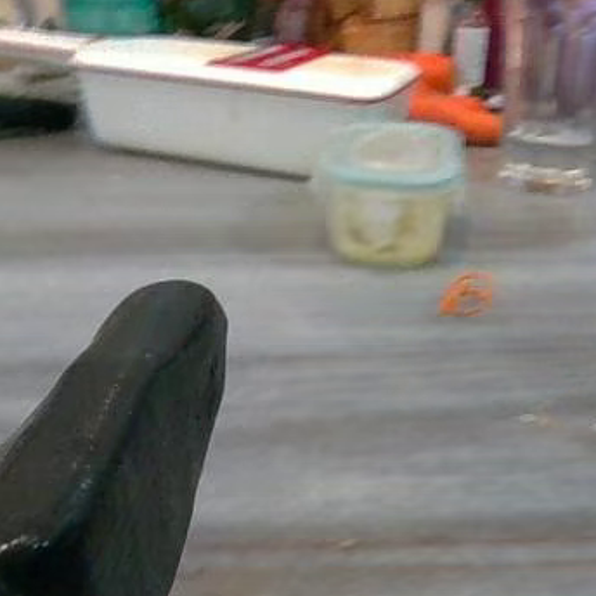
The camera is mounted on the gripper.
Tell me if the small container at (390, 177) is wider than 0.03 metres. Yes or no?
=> Yes.
